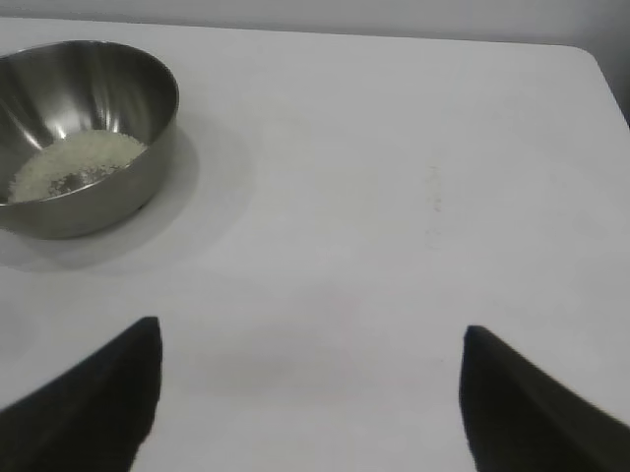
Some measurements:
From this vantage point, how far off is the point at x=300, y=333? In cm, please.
About 37.0 centimetres.
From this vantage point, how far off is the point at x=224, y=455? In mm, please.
About 314 millimetres.
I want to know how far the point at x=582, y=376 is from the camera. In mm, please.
About 349 millimetres.
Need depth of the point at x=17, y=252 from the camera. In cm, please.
About 42.0 centimetres.
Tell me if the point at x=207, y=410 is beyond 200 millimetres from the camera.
Yes.
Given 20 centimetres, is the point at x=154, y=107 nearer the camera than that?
No.
